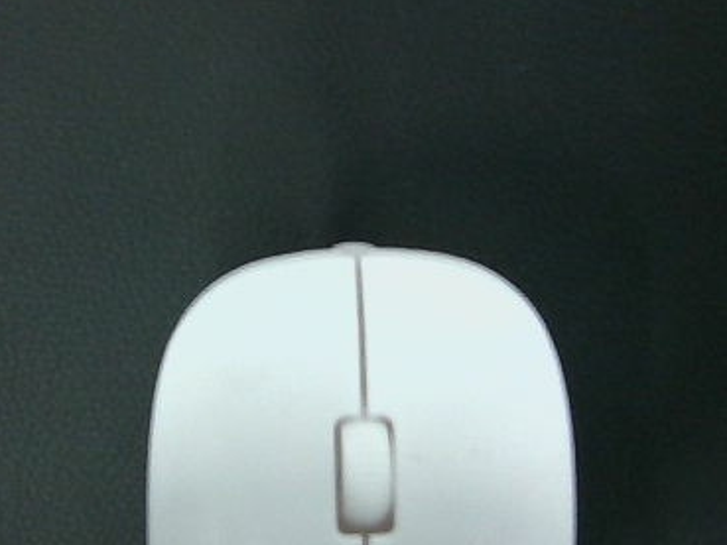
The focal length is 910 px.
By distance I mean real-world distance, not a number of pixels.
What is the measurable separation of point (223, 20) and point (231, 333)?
0.059 meters

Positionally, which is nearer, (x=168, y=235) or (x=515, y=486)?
(x=515, y=486)

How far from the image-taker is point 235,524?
125 mm

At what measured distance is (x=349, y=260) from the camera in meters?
0.124

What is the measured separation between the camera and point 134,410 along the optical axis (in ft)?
0.540

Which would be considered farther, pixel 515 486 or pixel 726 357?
pixel 726 357

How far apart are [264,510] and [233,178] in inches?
2.37

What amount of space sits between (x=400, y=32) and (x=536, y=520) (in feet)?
0.266

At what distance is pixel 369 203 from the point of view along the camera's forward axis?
160mm

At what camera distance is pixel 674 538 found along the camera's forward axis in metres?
0.175

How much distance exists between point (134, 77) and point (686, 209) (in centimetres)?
9.7

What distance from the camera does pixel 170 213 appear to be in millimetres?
158

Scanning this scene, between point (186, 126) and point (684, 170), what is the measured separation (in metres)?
0.086

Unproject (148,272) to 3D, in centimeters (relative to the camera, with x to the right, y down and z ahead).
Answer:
(-3.8, 0.0, 16.0)

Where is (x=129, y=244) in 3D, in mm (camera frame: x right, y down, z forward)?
(-41, -5, 159)

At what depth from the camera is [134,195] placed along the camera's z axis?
6.19 inches

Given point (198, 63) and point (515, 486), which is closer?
point (515, 486)

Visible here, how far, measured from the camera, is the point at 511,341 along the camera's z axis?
126 mm

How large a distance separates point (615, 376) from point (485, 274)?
53mm

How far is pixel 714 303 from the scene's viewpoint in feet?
0.546

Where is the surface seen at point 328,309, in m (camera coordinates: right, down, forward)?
(-0.005, 0.005, 0.123)
